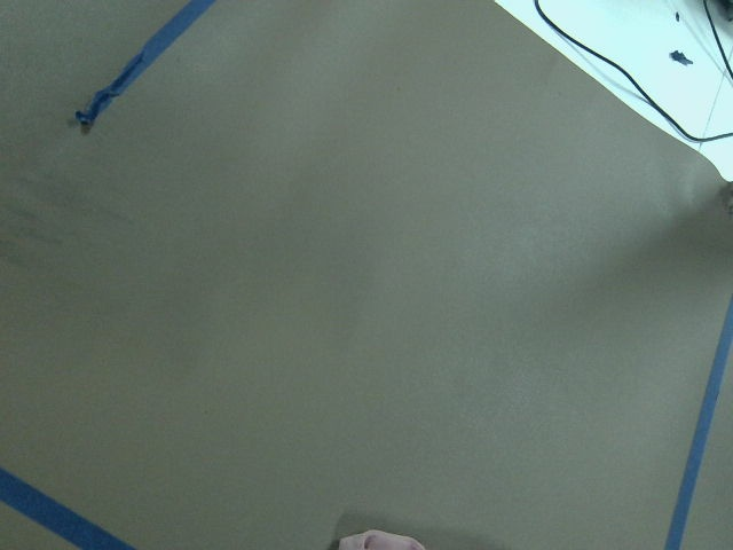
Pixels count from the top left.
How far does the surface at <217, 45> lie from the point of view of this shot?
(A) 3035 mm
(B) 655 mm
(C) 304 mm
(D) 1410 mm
C
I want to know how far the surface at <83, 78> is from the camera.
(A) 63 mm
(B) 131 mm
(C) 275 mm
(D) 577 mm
C
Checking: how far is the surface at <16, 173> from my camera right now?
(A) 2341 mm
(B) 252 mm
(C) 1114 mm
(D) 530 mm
B
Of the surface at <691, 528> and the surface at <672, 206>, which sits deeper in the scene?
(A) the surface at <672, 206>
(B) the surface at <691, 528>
A
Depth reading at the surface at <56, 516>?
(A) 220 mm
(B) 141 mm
A
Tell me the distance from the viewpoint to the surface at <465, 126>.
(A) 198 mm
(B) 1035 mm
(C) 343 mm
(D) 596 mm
C
